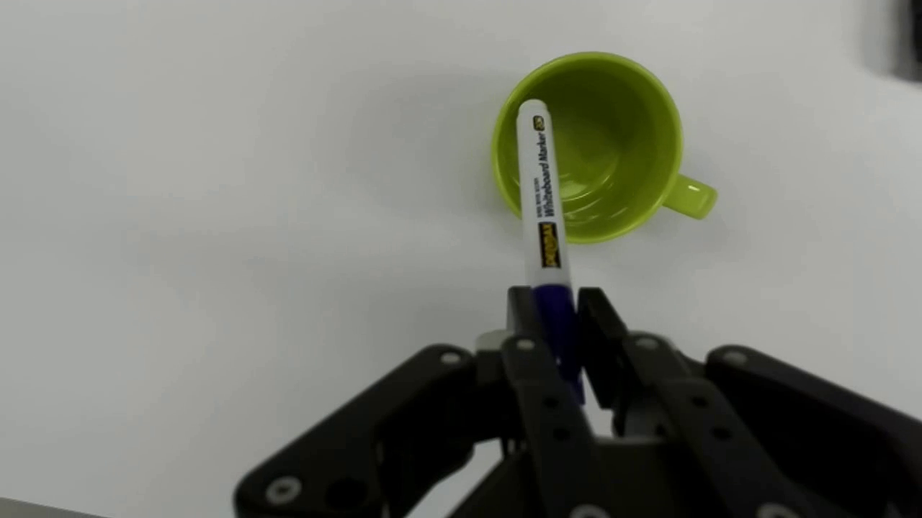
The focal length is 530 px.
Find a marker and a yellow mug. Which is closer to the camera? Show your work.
Marker: at (543, 194), depth ≈ 18.8 cm
Yellow mug: at (619, 137), depth ≈ 29.7 cm
Compare the depths: 18.8 < 29.7
Answer: marker
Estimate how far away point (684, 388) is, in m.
0.103
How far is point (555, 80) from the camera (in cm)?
25.5
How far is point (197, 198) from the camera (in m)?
0.347
